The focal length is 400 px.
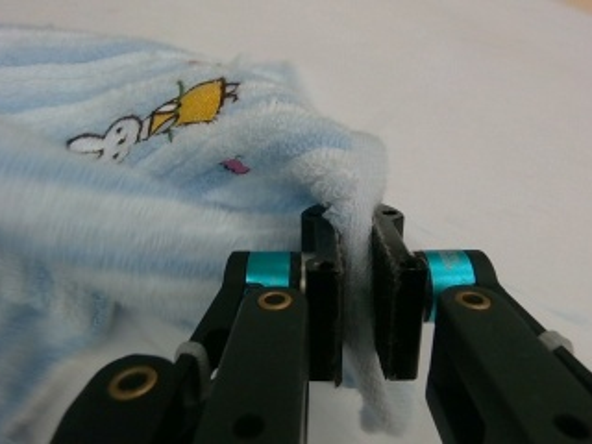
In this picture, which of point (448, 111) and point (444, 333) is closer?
point (444, 333)

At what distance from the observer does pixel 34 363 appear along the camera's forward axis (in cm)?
12.8

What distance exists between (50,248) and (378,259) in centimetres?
11.1

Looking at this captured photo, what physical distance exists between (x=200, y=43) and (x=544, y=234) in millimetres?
208

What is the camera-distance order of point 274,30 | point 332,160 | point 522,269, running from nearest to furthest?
1. point 332,160
2. point 522,269
3. point 274,30

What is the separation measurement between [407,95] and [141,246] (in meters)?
0.155

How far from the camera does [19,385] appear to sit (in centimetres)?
12.2

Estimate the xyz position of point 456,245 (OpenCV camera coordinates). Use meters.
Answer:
(0.068, 0.010, 0.168)

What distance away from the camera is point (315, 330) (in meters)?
0.079

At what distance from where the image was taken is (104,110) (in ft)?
0.582

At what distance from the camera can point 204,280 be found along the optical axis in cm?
13.4

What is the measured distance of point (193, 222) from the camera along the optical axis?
13.8 cm

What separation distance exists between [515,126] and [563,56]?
69 millimetres

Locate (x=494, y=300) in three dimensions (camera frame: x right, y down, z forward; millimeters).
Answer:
(34, 13, 68)

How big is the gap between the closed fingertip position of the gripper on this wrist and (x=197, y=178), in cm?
7.1

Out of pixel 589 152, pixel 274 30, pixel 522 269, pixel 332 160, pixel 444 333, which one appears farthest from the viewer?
pixel 274 30

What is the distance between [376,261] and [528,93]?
177 millimetres

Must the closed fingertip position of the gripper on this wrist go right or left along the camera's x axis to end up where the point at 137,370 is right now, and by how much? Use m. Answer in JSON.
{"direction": "left", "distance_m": 0.034}

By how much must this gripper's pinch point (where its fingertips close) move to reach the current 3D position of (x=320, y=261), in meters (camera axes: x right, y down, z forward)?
(-0.007, 0.002, -0.032)

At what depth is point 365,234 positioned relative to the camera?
3.90 inches

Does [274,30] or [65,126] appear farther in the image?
[274,30]

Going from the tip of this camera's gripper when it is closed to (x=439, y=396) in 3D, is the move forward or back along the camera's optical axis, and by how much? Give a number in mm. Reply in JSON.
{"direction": "back", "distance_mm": 40}

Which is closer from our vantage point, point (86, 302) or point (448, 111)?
point (86, 302)

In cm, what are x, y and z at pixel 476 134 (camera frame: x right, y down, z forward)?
(9.0, -4.4, 19.8)

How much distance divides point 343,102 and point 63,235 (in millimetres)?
144

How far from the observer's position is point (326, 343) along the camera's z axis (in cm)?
8.0

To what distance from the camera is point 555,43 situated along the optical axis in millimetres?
231
